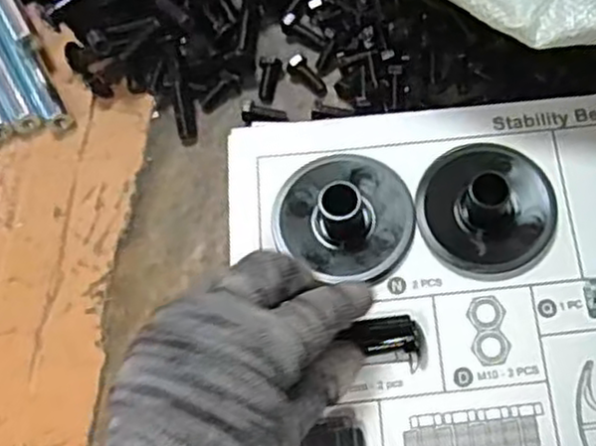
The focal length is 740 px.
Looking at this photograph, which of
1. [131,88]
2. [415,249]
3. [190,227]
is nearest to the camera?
[415,249]

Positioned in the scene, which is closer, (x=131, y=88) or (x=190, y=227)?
(x=190, y=227)

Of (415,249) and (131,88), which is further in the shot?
(131,88)

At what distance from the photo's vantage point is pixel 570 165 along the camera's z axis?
15.00 inches

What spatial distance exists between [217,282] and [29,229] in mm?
180

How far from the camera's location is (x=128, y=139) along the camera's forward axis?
0.454m

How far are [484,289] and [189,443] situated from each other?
0.166 m

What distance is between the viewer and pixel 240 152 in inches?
16.26

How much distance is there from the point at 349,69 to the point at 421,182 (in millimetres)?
92

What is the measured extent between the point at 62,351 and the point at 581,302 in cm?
26.8

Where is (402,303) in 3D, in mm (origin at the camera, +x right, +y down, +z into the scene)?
(52, 40, 363)

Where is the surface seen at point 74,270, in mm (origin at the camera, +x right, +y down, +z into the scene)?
(-119, 27, 425)

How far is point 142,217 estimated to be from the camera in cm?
43.1

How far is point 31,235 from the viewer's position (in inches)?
17.22

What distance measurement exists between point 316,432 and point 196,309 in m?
0.094

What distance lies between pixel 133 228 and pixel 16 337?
0.267 feet

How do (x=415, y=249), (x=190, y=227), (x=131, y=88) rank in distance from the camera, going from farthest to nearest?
(x=131, y=88) → (x=190, y=227) → (x=415, y=249)

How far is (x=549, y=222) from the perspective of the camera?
36.9cm

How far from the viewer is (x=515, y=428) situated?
332 mm

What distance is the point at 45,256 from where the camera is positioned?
431 mm

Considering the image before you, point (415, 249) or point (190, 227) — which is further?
point (190, 227)

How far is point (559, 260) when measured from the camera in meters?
0.360

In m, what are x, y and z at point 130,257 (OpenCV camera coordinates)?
(-0.089, 0.020, 0.422)
